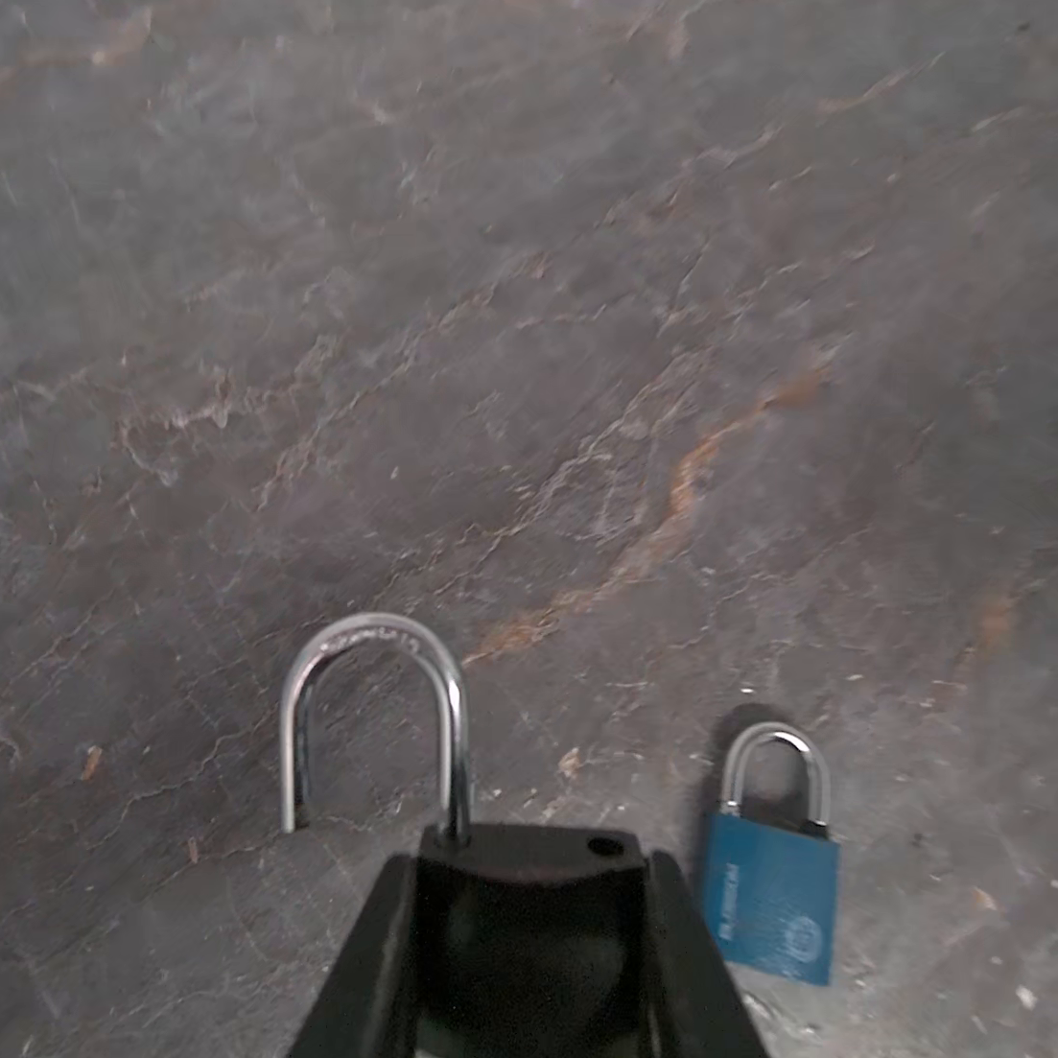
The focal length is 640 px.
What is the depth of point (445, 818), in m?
0.10
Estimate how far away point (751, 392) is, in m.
0.24
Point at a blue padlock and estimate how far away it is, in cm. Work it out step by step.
Position in the image: (773, 871)
Opposite edges: (708, 846), (838, 857)
Apparent size = √((838 - 708)² + (857 - 846)²) = 130 px
True size ≈ 3.6 cm
Distance from the camera = focal length · true size / apparent size = 640 · 3.6 / 130 = 17.7 cm
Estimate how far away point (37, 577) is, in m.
0.20
